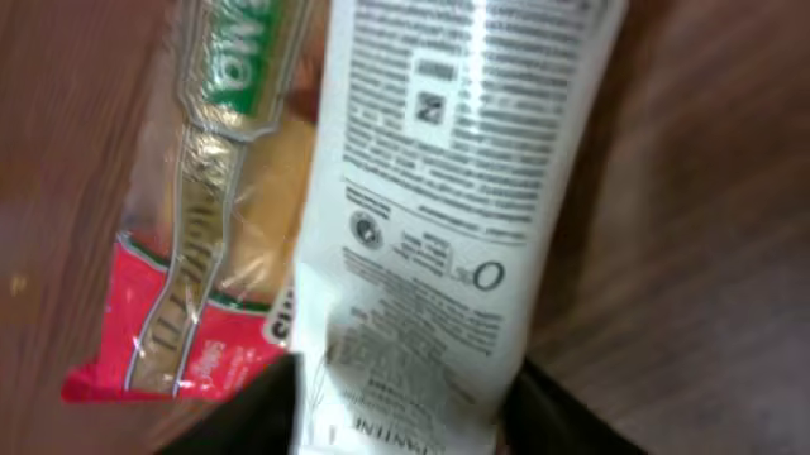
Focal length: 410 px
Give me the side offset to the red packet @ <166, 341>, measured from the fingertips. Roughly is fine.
That's 8cm to the left.
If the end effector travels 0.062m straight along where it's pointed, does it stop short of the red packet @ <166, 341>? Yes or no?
No
